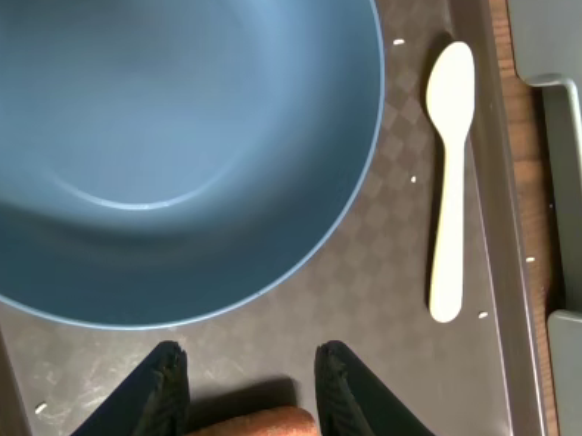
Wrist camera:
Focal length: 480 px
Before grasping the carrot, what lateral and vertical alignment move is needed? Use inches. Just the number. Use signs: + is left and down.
[-0.6, 5.3]

